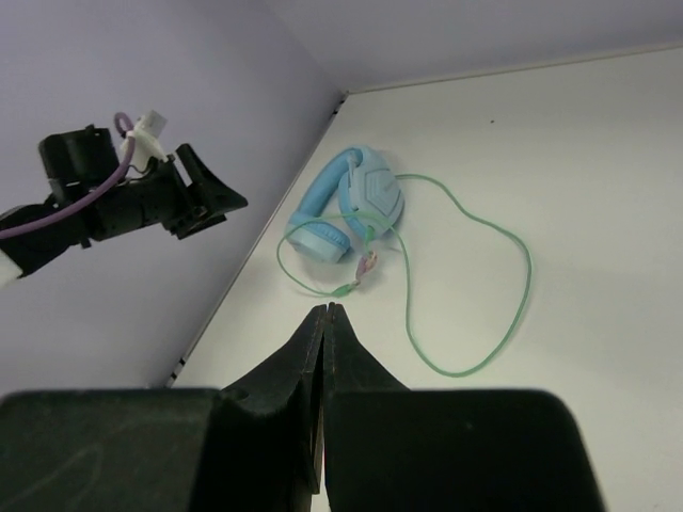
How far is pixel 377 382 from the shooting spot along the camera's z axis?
0.262 feet

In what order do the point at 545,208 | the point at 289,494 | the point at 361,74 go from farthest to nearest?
the point at 361,74
the point at 545,208
the point at 289,494

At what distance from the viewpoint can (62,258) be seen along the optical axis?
673 millimetres

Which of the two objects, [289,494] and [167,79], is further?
[167,79]

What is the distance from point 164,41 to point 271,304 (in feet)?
1.551

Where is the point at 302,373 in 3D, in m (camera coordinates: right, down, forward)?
(-0.008, 0.023, 0.086)

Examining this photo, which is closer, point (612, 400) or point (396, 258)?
point (612, 400)

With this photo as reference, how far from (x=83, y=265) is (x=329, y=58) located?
0.597 metres

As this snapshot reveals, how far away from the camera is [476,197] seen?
52.9 cm

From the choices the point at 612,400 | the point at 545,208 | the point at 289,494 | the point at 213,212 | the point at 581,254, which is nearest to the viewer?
the point at 289,494

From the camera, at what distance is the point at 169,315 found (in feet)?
2.628

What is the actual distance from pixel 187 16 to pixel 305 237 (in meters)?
0.461

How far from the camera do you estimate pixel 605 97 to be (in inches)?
19.01

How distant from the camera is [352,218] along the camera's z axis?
0.541 metres

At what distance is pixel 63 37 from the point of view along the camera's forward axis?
61.4 centimetres

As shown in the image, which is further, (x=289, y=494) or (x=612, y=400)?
(x=612, y=400)

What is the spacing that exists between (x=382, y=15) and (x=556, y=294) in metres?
0.521

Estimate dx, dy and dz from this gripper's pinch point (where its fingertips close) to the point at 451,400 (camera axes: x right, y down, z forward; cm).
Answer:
(1.4, -0.8, -11.6)

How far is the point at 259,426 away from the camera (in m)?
0.042

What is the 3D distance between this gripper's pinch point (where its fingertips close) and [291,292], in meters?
0.524

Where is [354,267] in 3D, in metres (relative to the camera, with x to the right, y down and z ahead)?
(0.016, 0.012, 0.606)

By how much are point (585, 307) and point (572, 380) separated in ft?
0.225

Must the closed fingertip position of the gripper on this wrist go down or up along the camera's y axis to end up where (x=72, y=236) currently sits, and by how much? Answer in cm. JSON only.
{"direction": "up", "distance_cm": 4.2}

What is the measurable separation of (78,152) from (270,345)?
35.5 centimetres

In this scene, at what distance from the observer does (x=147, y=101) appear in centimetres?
69.9

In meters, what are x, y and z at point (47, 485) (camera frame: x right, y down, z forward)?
(-0.021, 0.016, 0.029)

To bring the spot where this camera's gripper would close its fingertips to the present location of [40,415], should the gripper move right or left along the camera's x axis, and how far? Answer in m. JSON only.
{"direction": "left", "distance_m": 0.018}
